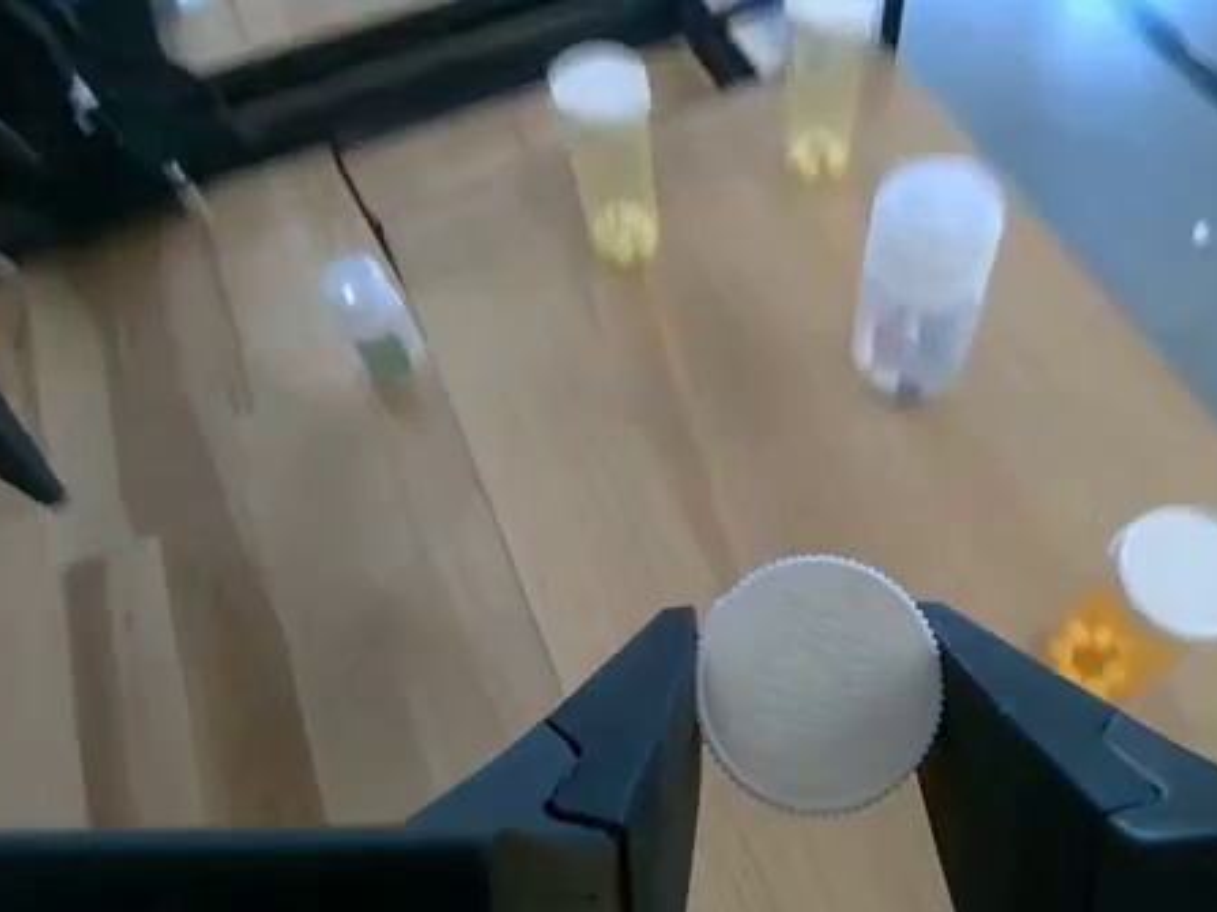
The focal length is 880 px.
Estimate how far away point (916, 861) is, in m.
0.200
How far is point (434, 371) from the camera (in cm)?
27.0
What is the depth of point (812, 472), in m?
0.252
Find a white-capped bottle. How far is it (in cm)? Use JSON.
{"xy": [823, 679], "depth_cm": 8.9}
